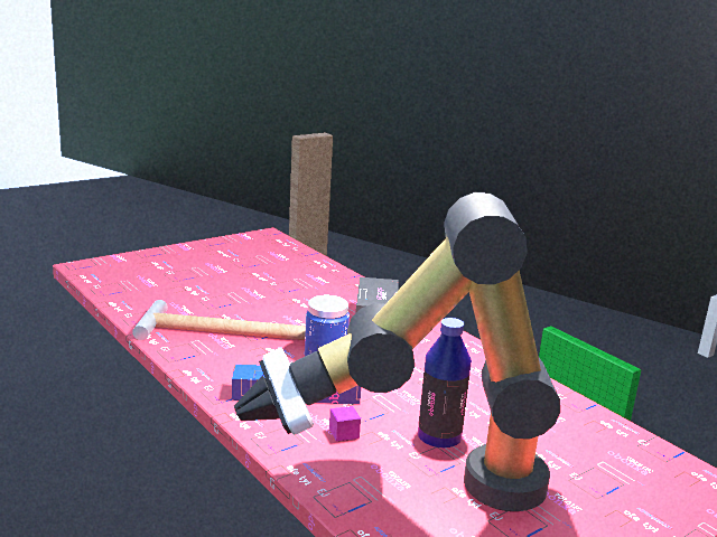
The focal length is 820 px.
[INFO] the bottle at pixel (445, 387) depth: 109.0 centimeters
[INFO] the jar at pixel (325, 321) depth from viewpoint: 128.7 centimeters
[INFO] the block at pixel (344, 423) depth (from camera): 111.3 centimeters
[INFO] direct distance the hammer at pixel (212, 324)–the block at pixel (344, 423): 38.0 centimeters
